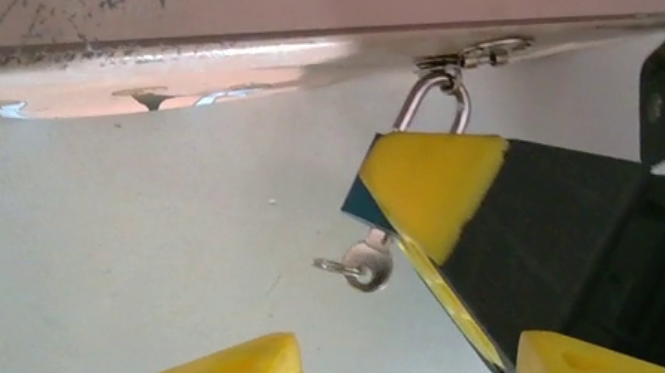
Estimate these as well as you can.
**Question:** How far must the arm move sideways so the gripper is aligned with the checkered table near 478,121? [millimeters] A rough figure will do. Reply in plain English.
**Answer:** No checkered table in view, so I can't say.

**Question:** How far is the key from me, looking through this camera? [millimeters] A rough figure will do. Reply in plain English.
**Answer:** It's roughly 207 millimetres from the lens.

